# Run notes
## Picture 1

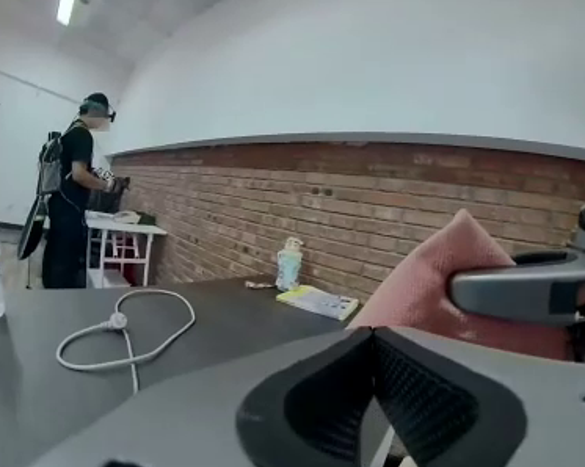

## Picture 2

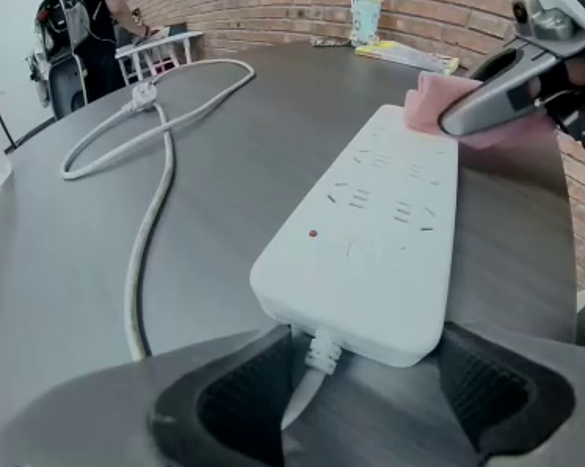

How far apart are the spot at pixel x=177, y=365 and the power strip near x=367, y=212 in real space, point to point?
approx. 102 mm

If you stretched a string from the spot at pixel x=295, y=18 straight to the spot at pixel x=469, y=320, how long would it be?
approx. 1227 mm

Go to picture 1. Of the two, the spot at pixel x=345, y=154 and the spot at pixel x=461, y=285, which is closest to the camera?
the spot at pixel x=461, y=285

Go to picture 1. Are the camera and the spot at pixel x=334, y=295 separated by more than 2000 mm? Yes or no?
no

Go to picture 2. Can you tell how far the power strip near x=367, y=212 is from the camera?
approx. 118 mm

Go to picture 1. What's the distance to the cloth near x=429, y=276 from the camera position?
approx. 131 mm

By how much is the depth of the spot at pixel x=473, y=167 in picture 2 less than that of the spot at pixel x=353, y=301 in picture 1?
729 mm

